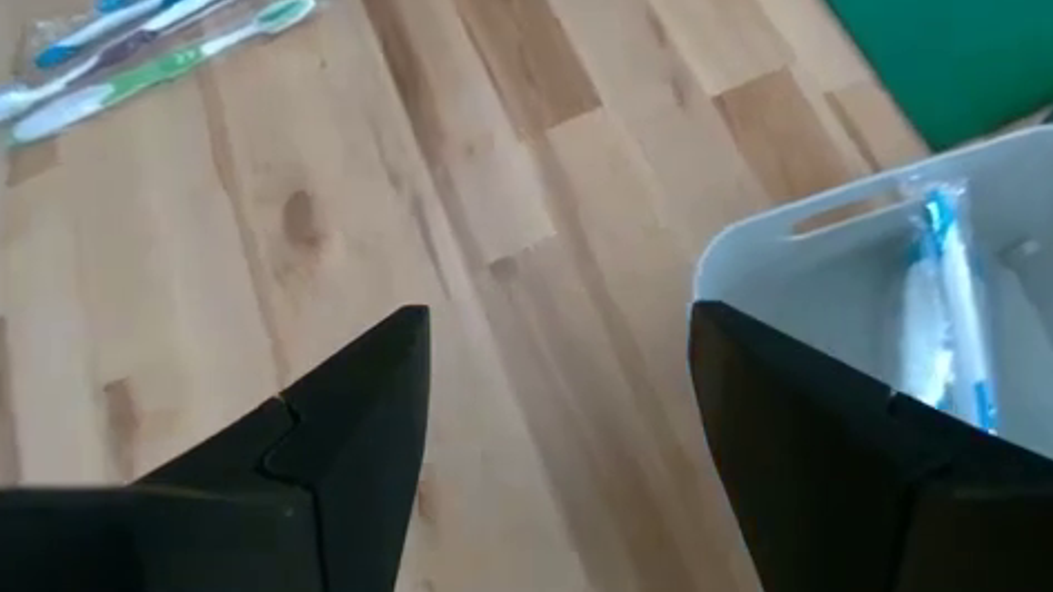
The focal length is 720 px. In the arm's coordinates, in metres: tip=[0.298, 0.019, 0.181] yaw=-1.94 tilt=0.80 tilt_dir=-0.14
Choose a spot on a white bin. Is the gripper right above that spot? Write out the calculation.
White bin: at (956, 317)
Going straight down, the gripper lands at: (643, 442)
Error right in the image ≈ 0.099 m
Error up in the image ≈ 0.029 m
Image right, in the arm's axes = (cos(yaw), sin(yaw)) = (cos(-1.94), sin(-1.94)) = (-0.361, -0.933)
Image up, in the arm's axes = (-sin(yaw), cos(yaw)) = (0.933, -0.361)
Move = error right × image right + error up × image up = 0.099 × (-0.361, -0.933) + 0.029 × (0.933, -0.361) = (-0.009, -0.103) m
Target = tip + move = (0.298, 0.019) + (-0.009, -0.103) = (0.289, -0.084) m
Length of the move = √((-0.009)² + (-0.103)²) = 0.103 m
Lined up (within 0.02 m)? 0.103 ≥ 0.02, so no
